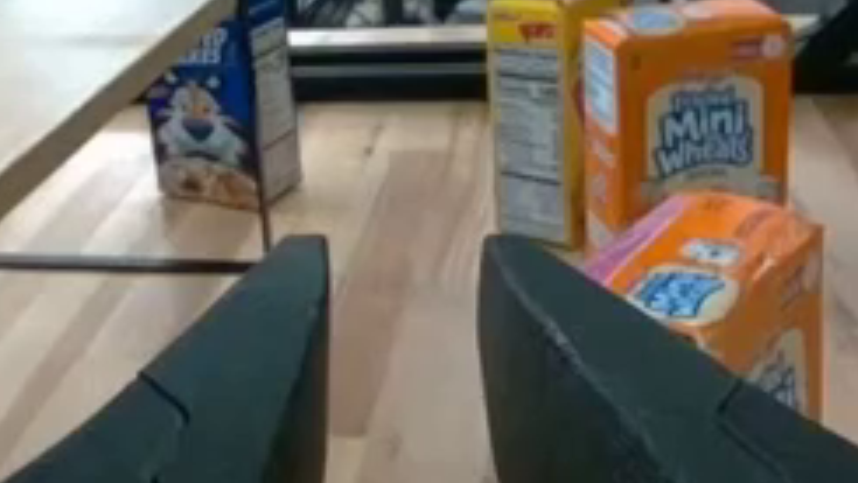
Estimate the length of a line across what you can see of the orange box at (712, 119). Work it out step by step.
True size ≈ 8.2 cm
Endpoints: (585, 125), (788, 117)
Size in the image = sqrt((788 - 585)^2 + (125 - 117)^2) = 203 px
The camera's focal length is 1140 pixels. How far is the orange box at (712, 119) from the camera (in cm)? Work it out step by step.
Distance = focal length * true size / size in the image = 1140 * 8.2 / 203 = 46.0 cm
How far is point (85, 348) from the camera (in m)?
0.502
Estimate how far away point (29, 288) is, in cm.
56.5
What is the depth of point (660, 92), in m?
0.455
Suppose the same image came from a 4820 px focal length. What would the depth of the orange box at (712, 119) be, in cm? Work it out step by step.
Distance = focal length * true size / size in the image = 4820 * 8.2 / 203 = 194.7 cm
